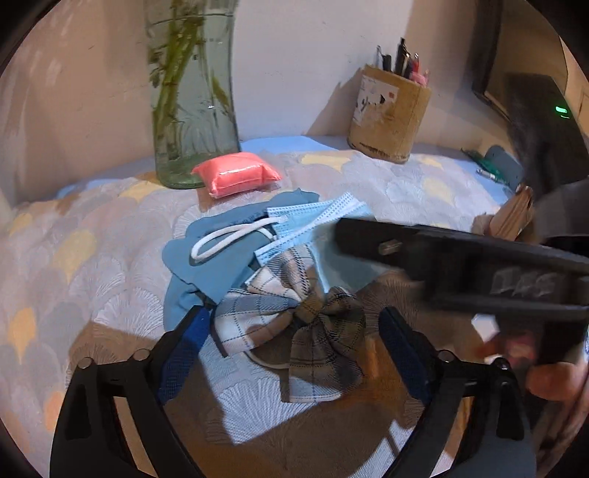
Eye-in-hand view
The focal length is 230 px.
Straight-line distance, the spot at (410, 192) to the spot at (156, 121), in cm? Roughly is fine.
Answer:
26 centimetres
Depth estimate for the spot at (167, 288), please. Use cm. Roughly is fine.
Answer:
12 centimetres
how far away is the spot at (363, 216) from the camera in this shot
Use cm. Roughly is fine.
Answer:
15 centimetres
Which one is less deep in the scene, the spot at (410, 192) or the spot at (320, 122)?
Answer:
The spot at (410, 192)
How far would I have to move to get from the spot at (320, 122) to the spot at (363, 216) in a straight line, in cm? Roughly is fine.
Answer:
20 centimetres
